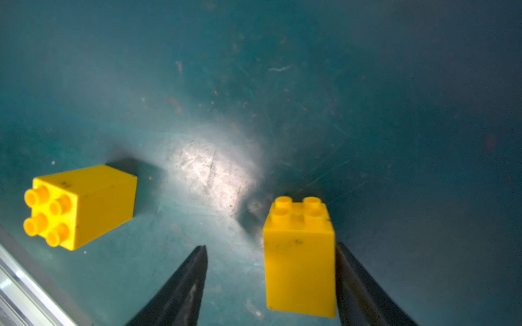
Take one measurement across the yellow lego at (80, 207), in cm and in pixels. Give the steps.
Physical size: about 4.2 cm
Edge pixels: (74, 170), (87, 242)
Size in the image = sqrt((87 - 74)^2 + (242 - 170)^2) = 73 px
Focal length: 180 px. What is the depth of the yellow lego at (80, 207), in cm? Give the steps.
Depth = focal length * physical size / size in the image = 180 * 4.2 / 73 = 10.4 cm
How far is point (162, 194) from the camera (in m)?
0.131
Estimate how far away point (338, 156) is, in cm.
10.5
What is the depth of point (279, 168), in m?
0.113
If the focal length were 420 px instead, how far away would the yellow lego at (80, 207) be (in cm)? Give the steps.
Depth = focal length * physical size / size in the image = 420 * 4.2 / 73 = 24.2 cm
